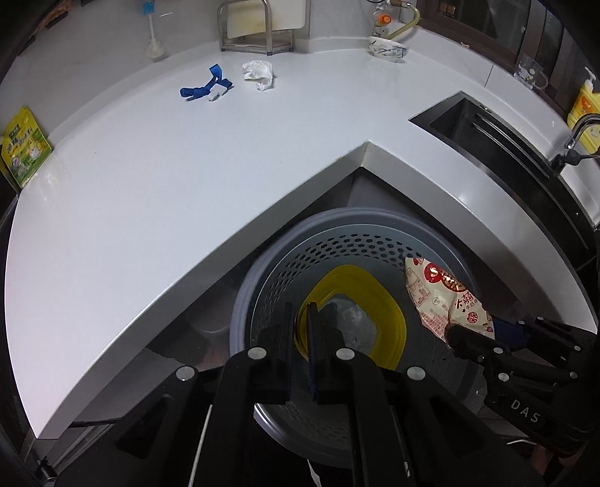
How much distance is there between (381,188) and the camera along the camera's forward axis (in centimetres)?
25.4

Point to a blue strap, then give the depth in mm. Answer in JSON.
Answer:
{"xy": [203, 90], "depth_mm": 251}

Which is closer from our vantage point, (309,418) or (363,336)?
(363,336)

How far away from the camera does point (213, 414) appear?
0.151 feet

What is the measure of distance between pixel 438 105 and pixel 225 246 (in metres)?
0.41

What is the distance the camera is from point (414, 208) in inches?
9.18

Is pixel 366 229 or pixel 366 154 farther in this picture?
pixel 366 229

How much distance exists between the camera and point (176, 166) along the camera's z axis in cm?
17.9

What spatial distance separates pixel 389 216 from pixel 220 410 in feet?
0.77

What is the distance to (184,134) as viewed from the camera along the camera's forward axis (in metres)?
0.20

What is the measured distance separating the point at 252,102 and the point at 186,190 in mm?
161

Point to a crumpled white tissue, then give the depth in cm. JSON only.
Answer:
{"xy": [258, 71], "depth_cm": 25.3}

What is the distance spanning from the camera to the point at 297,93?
0.25 meters

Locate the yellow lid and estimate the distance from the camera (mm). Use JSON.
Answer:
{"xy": [390, 311], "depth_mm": 140}

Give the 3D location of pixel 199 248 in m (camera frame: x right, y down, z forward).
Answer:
(-0.065, -0.002, 0.139)

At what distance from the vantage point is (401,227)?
0.24m

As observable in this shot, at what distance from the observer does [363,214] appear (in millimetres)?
234

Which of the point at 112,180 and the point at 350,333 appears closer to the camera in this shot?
the point at 350,333

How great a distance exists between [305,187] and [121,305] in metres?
0.16

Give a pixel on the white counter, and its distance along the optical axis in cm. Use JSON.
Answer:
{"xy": [187, 169], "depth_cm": 17.6}

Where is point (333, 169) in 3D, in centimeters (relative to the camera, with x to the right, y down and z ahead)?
(2.8, -7.2, 19.0)
